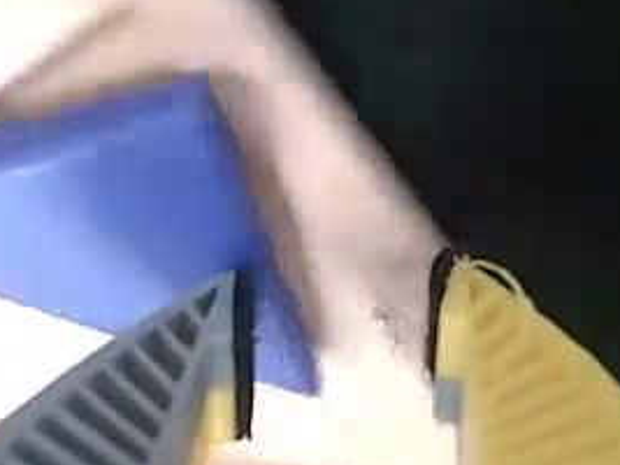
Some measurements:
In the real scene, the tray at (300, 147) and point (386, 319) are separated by 2.7 cm, point to point.
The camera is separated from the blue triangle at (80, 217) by 11.5 cm.
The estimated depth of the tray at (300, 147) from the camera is 11.7 cm.
